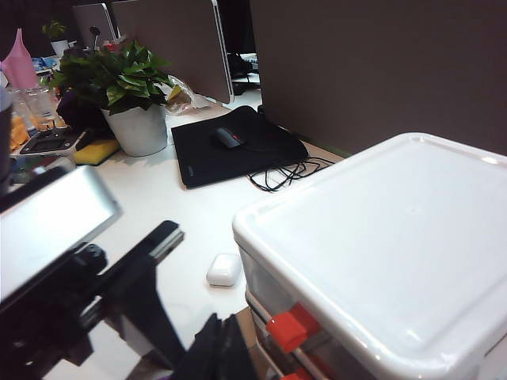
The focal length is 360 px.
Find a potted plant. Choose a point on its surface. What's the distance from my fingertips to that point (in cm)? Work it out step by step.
Where the fingertips would meet: pixel (224, 329), depth ≈ 9.6 cm
Potted plant: pixel (120, 82), depth ≈ 80.3 cm
Ahead = object depth - fingertip depth = 80.3 - 9.6 = 70.7 cm
Right of the fingertips ≈ -29.5 cm
Down from the fingertips ≈ -27.3 cm
Straight-line distance = √(ahead² + right² + down²) = √(70.7² + (-29.5)² + (-27.3)²) = 81.3 cm
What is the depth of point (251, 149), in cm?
84.6
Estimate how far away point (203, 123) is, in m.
1.031
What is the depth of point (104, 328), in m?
0.470
